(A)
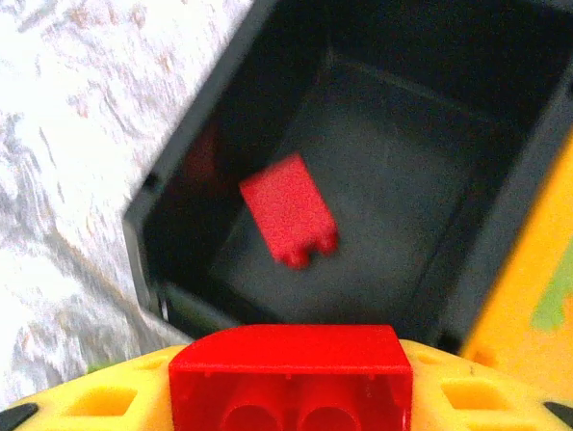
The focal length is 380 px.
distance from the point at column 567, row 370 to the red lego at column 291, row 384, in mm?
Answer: 159 mm
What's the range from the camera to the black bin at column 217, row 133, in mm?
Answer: 149 mm
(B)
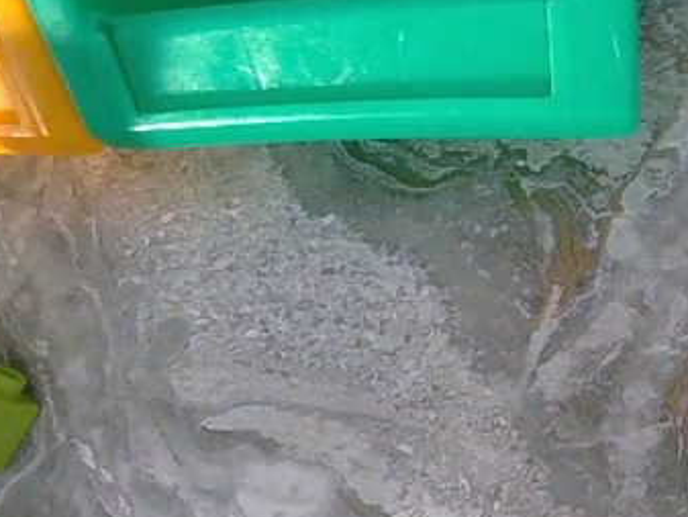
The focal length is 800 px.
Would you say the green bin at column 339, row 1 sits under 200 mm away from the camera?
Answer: yes
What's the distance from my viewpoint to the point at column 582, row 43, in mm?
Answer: 133 mm
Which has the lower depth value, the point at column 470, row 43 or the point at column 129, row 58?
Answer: the point at column 470, row 43
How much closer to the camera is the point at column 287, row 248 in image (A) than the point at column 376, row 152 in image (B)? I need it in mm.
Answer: 26 mm
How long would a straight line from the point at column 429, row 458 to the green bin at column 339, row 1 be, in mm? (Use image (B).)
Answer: 94 mm
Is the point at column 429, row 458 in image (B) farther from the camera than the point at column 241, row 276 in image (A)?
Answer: no
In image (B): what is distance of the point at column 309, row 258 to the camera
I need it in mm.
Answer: 195 mm
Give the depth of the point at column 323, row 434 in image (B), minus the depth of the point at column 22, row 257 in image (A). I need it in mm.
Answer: -49 mm
